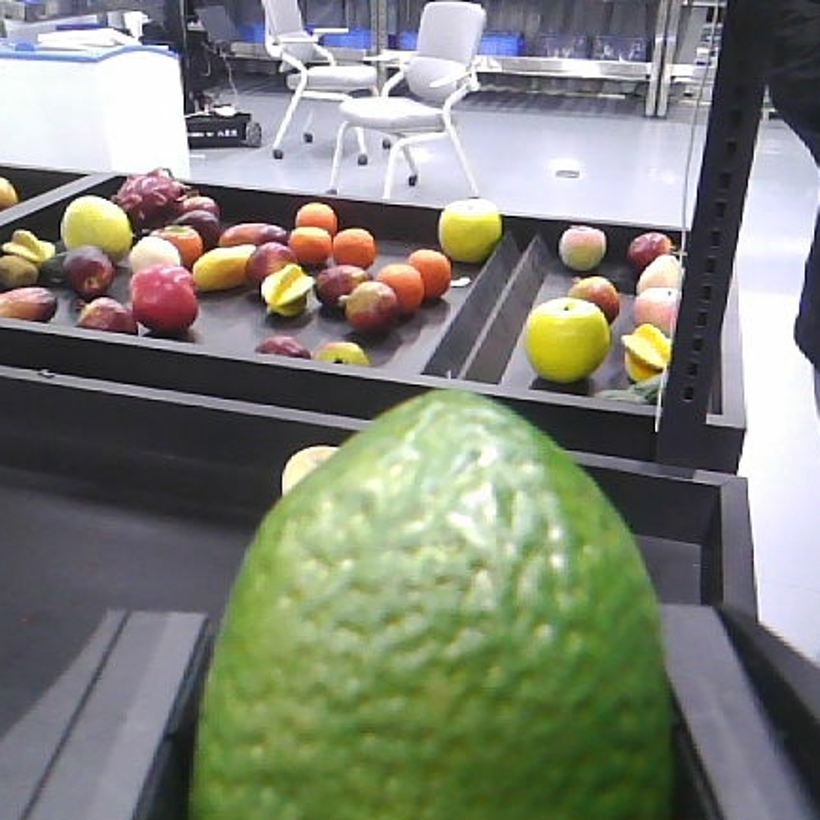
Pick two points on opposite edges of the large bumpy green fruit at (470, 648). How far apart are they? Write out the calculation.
True size ≈ 4.7 cm
Edge pixels: (214, 648), (661, 648)
Size in pixels = 661 - 214 = 447 px
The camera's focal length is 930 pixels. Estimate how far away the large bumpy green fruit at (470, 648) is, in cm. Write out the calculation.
Depth = focal length × true size / size in pixels = 930 × 4.7 / 447 = 9.8 cm
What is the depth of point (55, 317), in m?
1.372
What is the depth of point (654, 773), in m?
0.092
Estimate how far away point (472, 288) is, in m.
1.408
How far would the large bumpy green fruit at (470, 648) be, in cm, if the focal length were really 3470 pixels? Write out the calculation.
Depth = focal length × true size / size in pixels = 3470 × 4.7 / 447 = 36.5 cm
